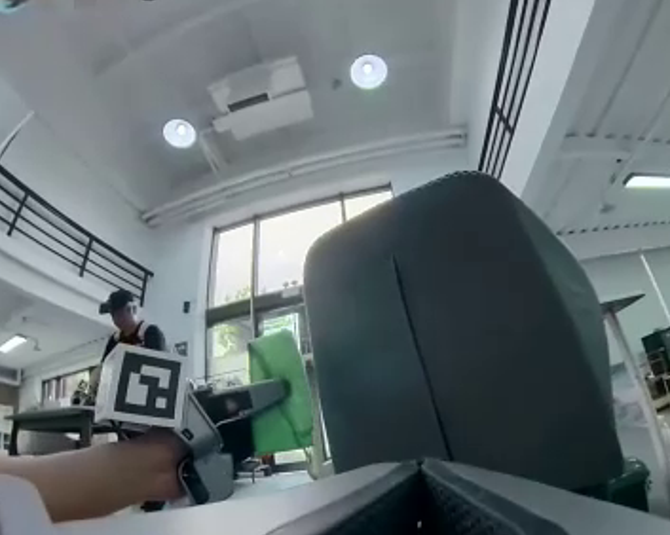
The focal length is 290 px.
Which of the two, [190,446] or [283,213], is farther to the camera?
[283,213]

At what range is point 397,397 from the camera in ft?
1.066

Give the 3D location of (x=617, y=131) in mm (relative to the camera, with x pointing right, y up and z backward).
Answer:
(2629, 1540, -1910)

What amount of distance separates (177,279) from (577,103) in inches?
236.50

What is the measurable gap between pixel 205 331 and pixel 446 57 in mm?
5852

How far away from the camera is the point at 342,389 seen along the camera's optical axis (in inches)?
14.82

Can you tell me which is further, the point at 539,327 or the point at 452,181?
the point at 452,181

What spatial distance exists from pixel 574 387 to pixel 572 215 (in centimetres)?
423.9

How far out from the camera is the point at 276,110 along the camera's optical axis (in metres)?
4.565

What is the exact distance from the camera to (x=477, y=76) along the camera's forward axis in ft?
11.563

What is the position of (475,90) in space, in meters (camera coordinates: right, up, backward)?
(1.885, 2.736, -3.706)

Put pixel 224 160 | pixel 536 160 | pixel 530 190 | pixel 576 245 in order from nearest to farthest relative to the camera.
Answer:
pixel 536 160
pixel 530 190
pixel 576 245
pixel 224 160

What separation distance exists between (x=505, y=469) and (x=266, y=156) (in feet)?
19.123

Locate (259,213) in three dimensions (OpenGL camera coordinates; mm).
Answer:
(-1447, 1030, -5683)

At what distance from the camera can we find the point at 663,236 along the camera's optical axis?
9.881 feet

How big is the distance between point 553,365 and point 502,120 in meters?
3.686

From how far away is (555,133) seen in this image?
1.850 meters

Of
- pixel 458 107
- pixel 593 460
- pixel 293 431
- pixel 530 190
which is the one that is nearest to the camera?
pixel 593 460

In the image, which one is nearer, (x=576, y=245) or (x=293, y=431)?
(x=293, y=431)

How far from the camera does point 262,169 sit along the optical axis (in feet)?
17.031

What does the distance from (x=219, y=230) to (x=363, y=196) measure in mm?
2914

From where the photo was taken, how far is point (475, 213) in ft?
1.025

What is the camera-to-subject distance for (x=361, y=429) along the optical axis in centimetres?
34.9
